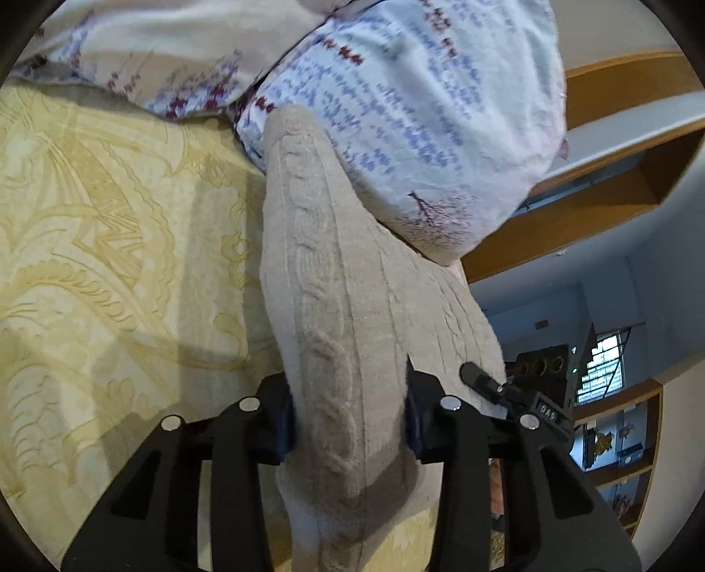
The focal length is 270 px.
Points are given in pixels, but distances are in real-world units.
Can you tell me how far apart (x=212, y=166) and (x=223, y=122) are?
52mm

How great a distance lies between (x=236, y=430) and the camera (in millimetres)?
66

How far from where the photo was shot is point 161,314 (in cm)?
9.9

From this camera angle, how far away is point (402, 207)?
25.0 cm

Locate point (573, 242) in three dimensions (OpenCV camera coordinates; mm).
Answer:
(1307, -263, 1183)

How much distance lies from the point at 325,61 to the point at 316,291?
16.1 centimetres

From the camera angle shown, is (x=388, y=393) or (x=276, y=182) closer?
(x=388, y=393)

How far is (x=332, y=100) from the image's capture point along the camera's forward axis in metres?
0.150

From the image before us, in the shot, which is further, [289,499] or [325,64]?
[325,64]

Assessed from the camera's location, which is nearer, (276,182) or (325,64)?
(276,182)

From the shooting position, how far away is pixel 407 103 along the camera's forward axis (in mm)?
166

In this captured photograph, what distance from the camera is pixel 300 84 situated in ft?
0.467

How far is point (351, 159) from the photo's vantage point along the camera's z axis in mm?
186

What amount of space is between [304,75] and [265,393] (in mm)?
189

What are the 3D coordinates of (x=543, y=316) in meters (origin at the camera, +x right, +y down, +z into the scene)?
(3.291, 0.492, 3.756)

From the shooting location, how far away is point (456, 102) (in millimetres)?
171

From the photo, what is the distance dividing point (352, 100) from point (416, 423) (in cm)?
18.9
